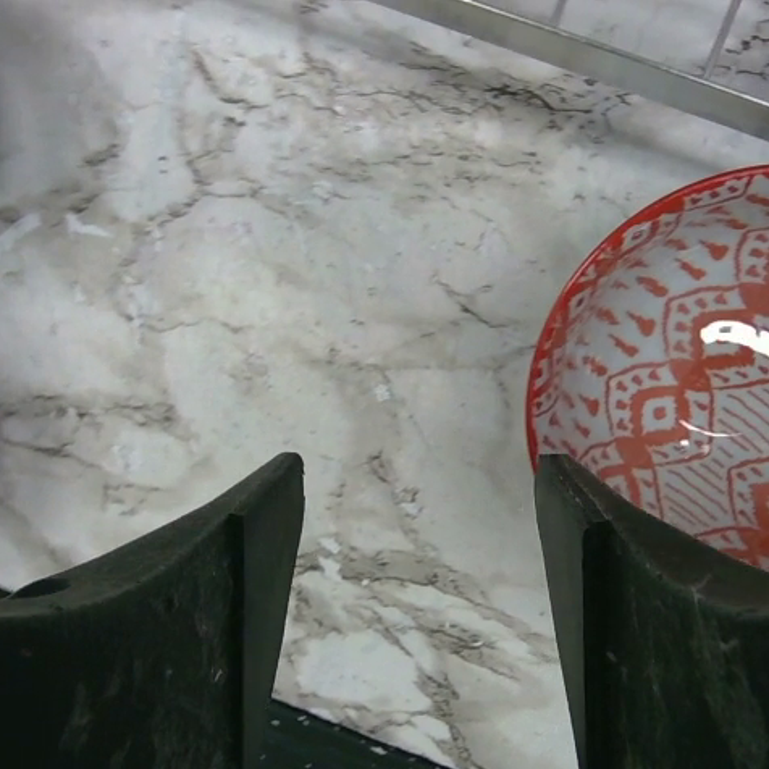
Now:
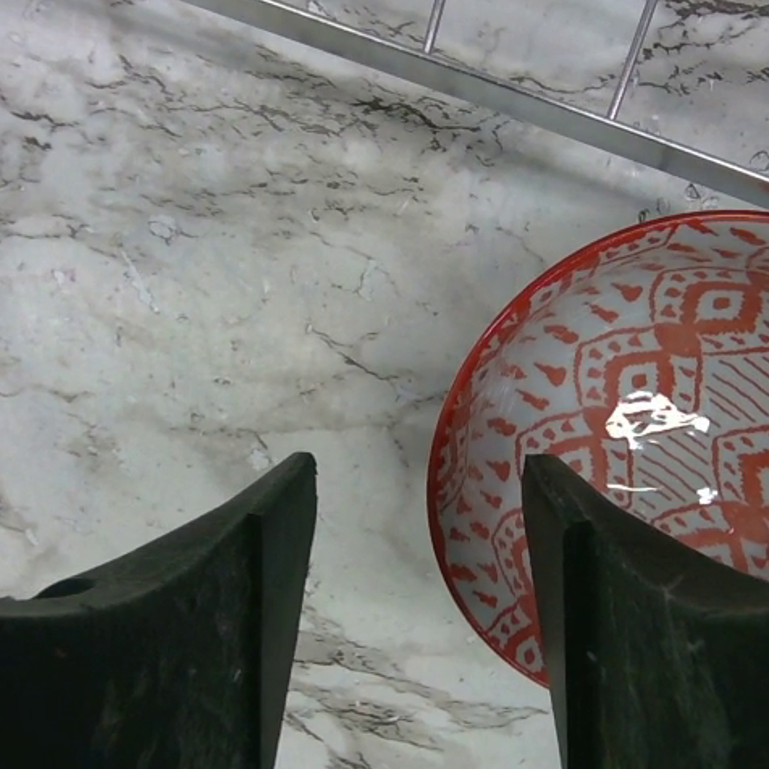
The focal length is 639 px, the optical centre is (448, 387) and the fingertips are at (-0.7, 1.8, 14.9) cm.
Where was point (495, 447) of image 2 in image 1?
[587, 384]
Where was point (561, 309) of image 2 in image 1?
[652, 260]
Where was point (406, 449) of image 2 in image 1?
[508, 392]
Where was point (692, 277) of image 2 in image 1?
out of view
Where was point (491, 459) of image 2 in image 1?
[583, 394]
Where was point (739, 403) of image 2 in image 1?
out of view
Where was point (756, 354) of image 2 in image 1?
out of view
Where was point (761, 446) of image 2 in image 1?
out of view
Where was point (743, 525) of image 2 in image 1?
out of view
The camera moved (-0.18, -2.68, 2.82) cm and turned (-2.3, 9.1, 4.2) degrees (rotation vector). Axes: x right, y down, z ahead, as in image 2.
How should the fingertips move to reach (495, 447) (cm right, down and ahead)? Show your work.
In image 1: (587, 384)
Lens distortion: small
Corrected for the turn = (587, 384) rotated by (2.3, -9.1, -4.2) degrees = (482, 352)
Shift in y = 352 - 447 = -95 px
Pixels from centre = 352 - 387 = -35 px
Depth = (focal length · move down - pixels from centre · move ahead) / shift = (639 · (-2.68) - (-35) · 2.82) / (-95) = (-1712.52 - (-98.7)) / (-95) = -1613.82 / (-95) = 17.0 cm
Right of the camera = (x - centre x) · depth / focal length = (495 - 448) · 17.0 / 639 = 1.3 cm
Down from the camera = (y - centre y) · depth / focal length = (447 - 387) · 17.0 / 639 = 1.6 cm
Offset = (right, down, depth) - fingertips = (1.3, 1.6, 17.0) - (-0.7, 1.8, 14.9) = (2.0, -0.2, 2.1) cm
Would closing now pinch that exact spot? maybe
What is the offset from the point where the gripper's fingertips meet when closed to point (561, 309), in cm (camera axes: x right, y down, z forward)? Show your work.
In image 1: (652, 260)
Lens distortion: small
Corrected for the turn = (652, 260) rotated by (2.3, -9.1, -4.2) degrees = (536, 228)
Shift in y = 228 - 309 = -81 px
Pixels from centre = 228 - 387 = -159 px
Depth = (focal length · move down - pixels from centre · move ahead) / shift = (639 · (-2.68) - (-159) · 2.82) / (-81) = (-1712.52 - (-448.38)) / (-81) = -1264.14 / (-81) = 15.6 cm
Right of the camera = (x - centre x) · depth / focal length = (561 - 448) · 15.6 / 639 = 2.8 cm
Down from the camera = (y - centre y) · depth / focal length = (309 - 387) · 15.6 / 639 = -1.9 cm
Offset = (right, down, depth) - fingertips = (2.8, -1.9, 15.6) - (-0.7, 1.8, 14.9) = (3.5, -3.7, 0.7) cm
Would closing now pinch that exact spot? no
